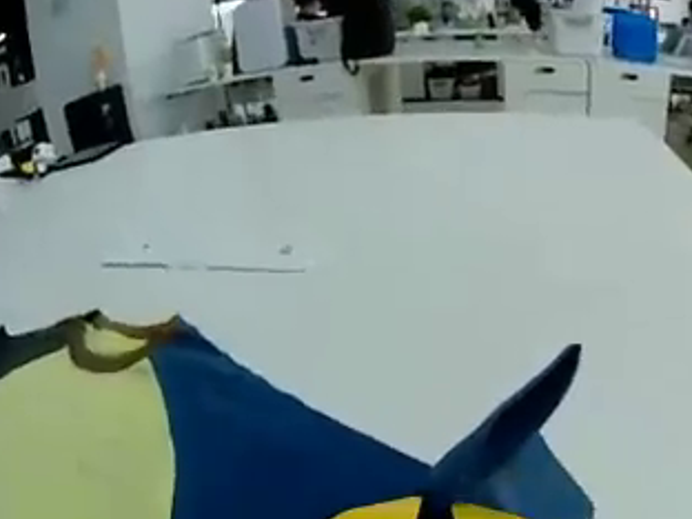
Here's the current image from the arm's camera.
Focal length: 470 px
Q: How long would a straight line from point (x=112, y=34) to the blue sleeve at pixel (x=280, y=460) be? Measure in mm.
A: approx. 3057 mm
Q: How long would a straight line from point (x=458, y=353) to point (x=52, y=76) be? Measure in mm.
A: approx. 3606 mm
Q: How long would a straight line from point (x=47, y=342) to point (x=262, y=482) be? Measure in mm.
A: approx. 284 mm
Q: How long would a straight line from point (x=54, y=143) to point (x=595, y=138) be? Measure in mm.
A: approx. 3624 mm
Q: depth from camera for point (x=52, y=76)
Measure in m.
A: approx. 2.752 m
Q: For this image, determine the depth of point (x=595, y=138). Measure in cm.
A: approx. 67.8 cm
